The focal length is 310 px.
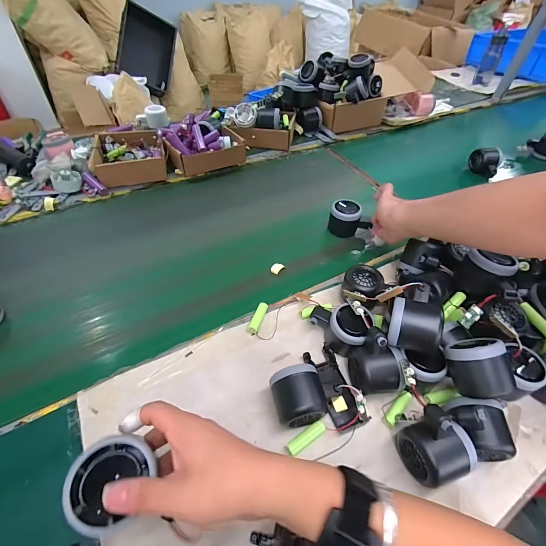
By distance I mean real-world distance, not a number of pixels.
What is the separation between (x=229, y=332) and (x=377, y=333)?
20.1cm

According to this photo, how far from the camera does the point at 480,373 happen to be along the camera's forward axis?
327 millimetres

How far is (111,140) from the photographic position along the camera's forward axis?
2.424 ft

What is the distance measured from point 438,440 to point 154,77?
2900 millimetres

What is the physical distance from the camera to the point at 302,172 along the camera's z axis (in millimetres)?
778

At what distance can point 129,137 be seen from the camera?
0.73 meters

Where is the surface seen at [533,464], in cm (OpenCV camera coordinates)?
(29.6, 21.8, 34.7)

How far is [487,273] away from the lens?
39.4 cm

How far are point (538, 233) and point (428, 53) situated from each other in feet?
6.12

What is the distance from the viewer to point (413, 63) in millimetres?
954

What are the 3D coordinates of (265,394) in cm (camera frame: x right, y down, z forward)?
(-0.9, 15.0, 37.9)

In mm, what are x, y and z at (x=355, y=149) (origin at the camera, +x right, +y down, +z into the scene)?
(252, -376, 933)

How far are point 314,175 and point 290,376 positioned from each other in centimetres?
57.0

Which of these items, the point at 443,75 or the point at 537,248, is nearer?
the point at 537,248

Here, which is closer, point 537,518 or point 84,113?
point 537,518

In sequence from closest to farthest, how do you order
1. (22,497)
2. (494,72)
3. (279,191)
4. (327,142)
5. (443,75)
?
(22,497) → (279,191) → (327,142) → (494,72) → (443,75)

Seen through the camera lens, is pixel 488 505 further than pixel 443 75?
No

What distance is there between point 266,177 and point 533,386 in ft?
2.03

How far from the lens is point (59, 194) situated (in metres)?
0.63

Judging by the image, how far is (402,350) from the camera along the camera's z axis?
0.37 meters

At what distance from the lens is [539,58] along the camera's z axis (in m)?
1.23

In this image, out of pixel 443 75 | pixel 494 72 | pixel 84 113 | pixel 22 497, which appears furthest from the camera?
pixel 84 113

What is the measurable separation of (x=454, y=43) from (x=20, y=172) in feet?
6.74
